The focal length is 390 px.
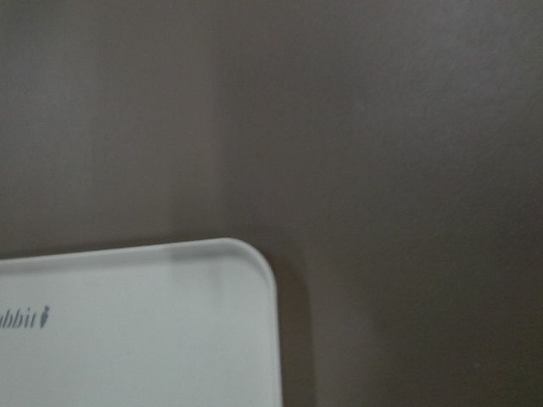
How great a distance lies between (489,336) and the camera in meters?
0.20

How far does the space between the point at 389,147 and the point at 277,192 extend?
2.86 inches

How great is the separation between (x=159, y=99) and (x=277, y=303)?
0.565 ft

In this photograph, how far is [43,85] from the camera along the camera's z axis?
0.34 m

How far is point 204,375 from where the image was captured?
0.25 metres

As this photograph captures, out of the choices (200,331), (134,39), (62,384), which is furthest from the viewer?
(134,39)

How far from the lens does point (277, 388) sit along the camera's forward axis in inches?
9.04

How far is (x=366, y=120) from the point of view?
9.29 inches

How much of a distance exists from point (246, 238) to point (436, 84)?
0.14 m

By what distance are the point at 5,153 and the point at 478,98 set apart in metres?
0.37

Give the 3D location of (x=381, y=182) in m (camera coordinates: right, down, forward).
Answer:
(0.063, -0.011, 0.228)

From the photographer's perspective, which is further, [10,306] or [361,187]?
[10,306]

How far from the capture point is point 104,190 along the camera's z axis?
0.980 ft

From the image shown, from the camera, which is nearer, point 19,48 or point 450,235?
point 450,235

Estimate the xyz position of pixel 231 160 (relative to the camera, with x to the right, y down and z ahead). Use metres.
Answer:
(-0.028, -0.028, 0.264)

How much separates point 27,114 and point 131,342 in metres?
0.22

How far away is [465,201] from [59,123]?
310 millimetres

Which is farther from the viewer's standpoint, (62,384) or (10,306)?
(10,306)

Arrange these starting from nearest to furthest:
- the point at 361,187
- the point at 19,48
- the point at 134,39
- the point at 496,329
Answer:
the point at 496,329, the point at 361,187, the point at 134,39, the point at 19,48

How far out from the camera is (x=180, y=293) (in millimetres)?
261

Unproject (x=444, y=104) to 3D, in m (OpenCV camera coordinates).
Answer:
(0.097, -0.055, 0.221)

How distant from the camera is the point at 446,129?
0.719ft

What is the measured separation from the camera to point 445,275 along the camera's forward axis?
20.9 cm
